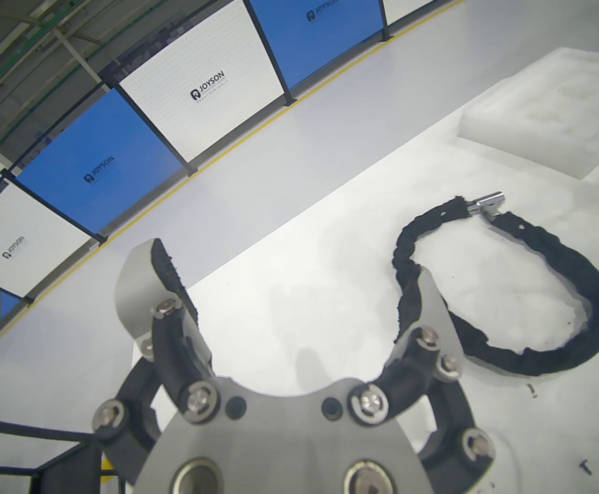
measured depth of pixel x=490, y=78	145.6 cm.
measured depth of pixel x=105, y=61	226.3 cm.
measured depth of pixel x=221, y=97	238.6 cm.
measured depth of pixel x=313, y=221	42.9 cm.
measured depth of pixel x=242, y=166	234.0 cm.
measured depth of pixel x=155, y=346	6.9 cm.
